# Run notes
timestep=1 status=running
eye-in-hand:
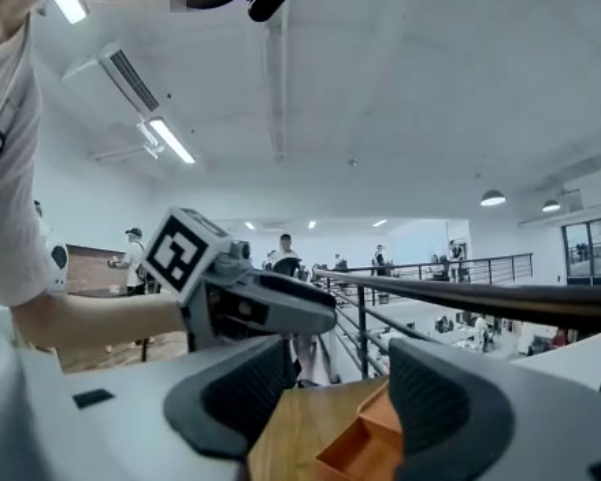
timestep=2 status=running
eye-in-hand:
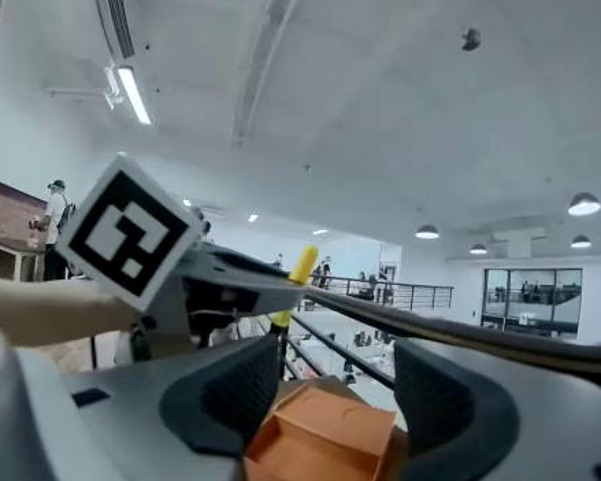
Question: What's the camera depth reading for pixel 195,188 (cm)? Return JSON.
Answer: {"value_cm": 380}

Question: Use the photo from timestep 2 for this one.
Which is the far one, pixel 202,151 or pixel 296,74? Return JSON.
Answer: {"value": "pixel 202,151"}

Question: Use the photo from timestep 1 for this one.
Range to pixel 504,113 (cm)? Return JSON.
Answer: {"value_cm": 191}

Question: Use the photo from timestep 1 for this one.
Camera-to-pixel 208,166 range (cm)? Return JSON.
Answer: {"value_cm": 394}

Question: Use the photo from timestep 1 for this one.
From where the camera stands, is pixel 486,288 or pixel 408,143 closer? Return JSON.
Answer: {"value": "pixel 486,288"}

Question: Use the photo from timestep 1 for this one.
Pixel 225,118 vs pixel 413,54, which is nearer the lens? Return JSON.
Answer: {"value": "pixel 413,54"}

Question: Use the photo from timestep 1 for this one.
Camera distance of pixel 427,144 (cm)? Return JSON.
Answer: {"value_cm": 316}

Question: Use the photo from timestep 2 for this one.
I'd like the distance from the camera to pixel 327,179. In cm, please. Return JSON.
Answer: {"value_cm": 426}

